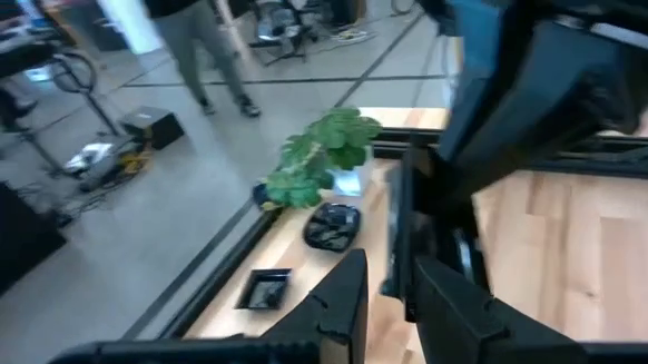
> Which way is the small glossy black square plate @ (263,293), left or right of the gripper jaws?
left
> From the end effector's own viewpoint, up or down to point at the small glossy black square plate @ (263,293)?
down
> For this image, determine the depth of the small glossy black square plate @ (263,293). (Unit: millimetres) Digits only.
467
